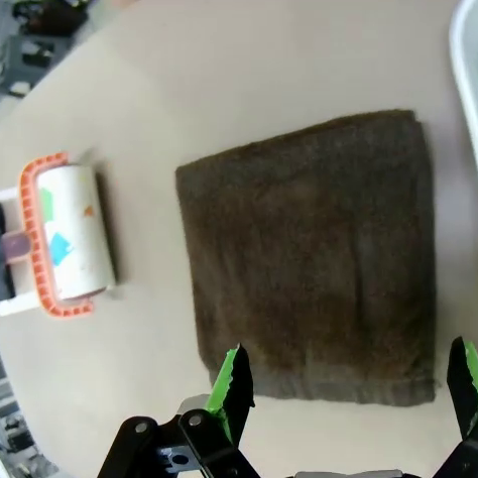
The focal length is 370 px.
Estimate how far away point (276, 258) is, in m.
0.218
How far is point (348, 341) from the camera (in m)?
0.202
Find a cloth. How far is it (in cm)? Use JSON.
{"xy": [313, 255], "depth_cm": 20.7}
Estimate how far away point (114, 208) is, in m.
0.295
